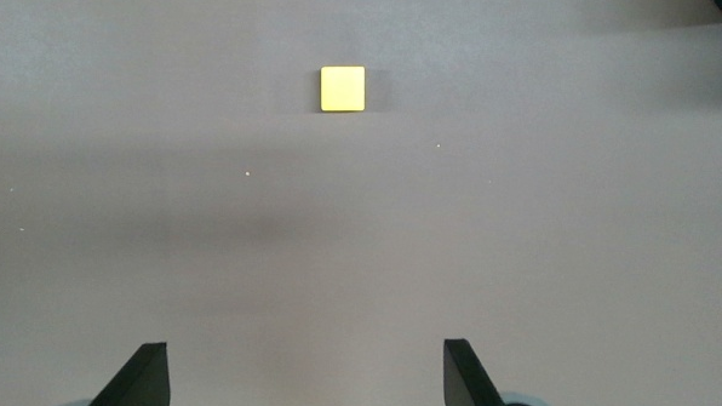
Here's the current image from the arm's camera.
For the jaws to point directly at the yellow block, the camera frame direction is up.
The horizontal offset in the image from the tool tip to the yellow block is 2.1 centimetres right.
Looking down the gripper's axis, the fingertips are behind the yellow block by 38.5 centimetres.
